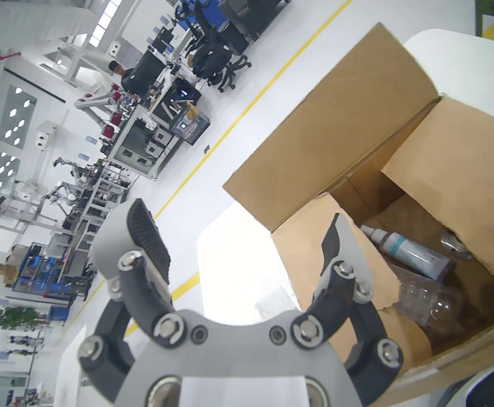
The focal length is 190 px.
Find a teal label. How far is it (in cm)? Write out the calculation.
Position in the image: (400, 246)
Edge pixels: (390, 255), (403, 236)
Size in the image = sqrt((403 - 390)^2 + (255 - 236)^2) = 23 px
Real size: about 3.7 cm
Depth = focal length * real size / size in the image = 190 * 3.7 / 23 = 30.6 cm
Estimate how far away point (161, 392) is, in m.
0.05
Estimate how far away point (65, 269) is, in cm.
382.9
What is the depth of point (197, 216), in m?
2.02
